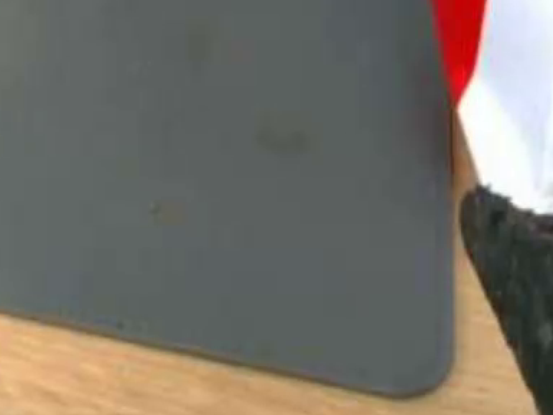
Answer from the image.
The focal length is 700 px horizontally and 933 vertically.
Q: Judging by depth only, is the surface at column 421, row 188 nearer to the viewer than the surface at column 437, row 289?
A: no
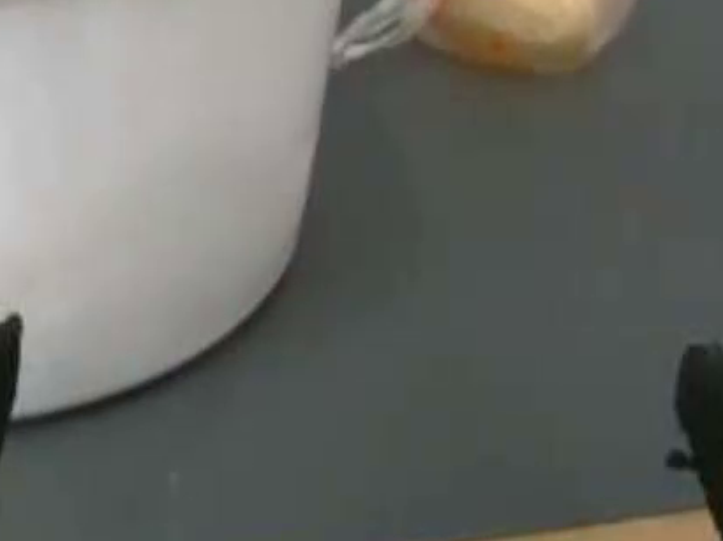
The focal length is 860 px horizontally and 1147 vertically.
Q: Judging by depth only, is the surface at column 644, row 189 nearer to the viewer than the surface at column 140, row 192?
A: no
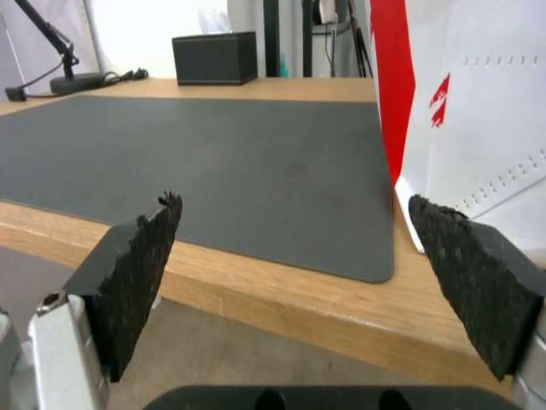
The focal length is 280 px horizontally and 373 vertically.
Q: Judging by depth only, is the surface at column 238, row 342 nearer to the viewer than the black tissue box at column 215, row 50?
A: no
